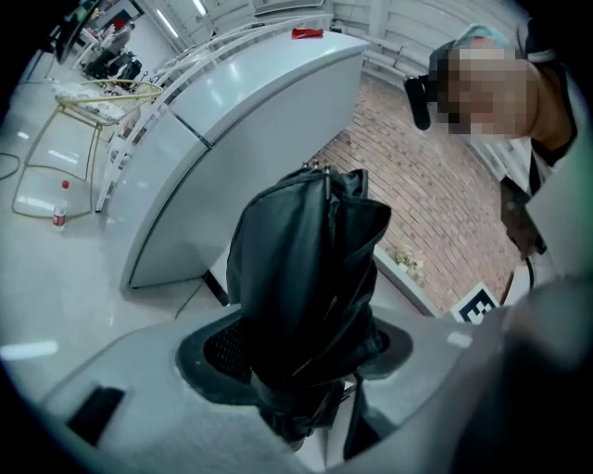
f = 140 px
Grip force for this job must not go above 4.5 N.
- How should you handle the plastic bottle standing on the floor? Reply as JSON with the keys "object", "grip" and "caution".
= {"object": "plastic bottle", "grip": "close gently around the middle of the body", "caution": "keep it upright and avoid squeezing hard"}
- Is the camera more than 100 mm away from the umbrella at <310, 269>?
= no
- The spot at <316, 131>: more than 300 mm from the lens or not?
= yes
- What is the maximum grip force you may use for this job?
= The maximum grip force is 4.5 N.
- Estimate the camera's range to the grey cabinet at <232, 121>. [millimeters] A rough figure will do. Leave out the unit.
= 315
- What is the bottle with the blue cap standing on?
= The cap is red, and it stands on the floor.
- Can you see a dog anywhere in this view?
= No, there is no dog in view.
